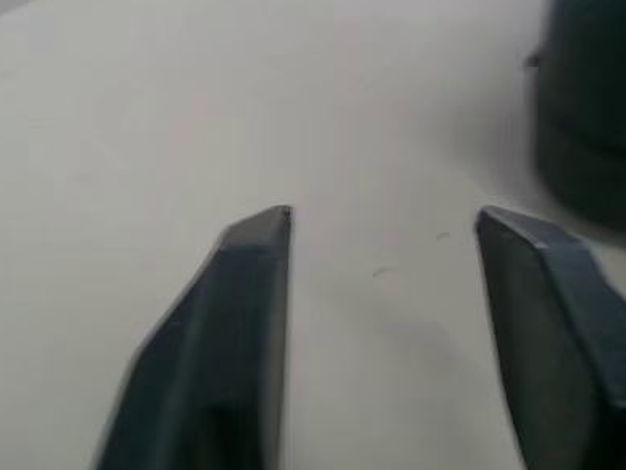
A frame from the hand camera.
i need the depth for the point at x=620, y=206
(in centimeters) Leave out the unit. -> 14.8
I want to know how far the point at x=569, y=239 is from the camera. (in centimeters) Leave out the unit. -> 8.1
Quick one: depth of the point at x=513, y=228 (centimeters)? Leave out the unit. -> 8.8
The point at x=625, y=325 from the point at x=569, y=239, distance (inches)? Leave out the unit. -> 0.7
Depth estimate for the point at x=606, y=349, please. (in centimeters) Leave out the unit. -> 6.5
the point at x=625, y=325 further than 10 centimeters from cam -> no
